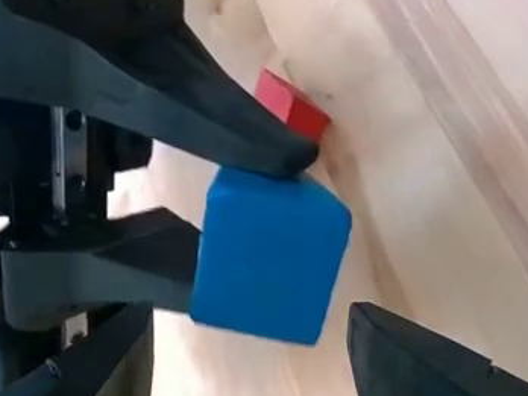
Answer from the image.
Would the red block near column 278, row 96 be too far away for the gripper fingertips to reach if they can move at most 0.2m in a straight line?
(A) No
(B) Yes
A
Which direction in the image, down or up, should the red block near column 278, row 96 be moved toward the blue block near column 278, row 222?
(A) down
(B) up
A
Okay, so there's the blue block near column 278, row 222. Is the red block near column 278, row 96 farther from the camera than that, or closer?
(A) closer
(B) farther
B
